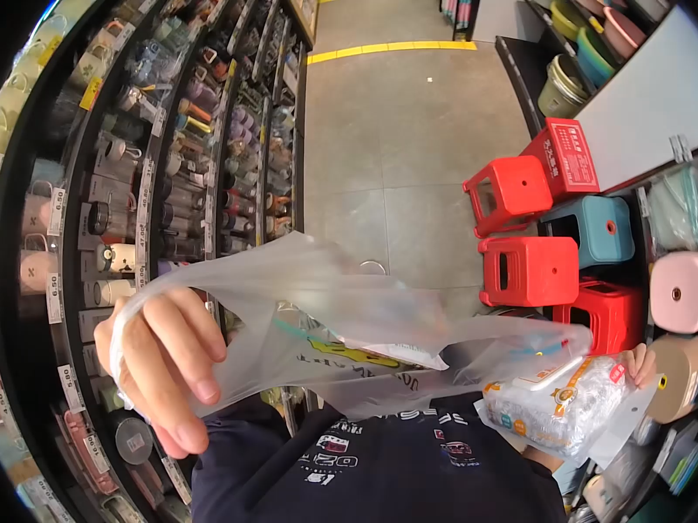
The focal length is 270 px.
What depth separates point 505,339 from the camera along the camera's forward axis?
0.311m

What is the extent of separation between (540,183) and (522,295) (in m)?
0.559

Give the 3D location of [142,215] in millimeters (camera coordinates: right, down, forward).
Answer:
(-511, -118, 508)

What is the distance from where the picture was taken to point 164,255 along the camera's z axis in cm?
62.4

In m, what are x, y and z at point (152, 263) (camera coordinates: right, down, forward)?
(-0.501, -0.002, 0.549)

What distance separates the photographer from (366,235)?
5.184ft

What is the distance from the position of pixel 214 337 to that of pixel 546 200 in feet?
4.487

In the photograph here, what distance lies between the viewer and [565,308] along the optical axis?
1011mm

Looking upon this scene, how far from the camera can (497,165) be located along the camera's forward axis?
3.374ft

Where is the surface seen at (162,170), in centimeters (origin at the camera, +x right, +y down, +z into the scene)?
(-51.1, -25.2, 57.0)

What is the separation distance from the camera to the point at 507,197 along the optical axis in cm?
104.2

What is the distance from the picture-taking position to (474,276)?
1.471 metres

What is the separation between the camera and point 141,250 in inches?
19.85

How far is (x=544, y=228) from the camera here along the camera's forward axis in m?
1.296

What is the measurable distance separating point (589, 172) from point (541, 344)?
46.05 inches

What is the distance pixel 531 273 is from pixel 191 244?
3.996 ft
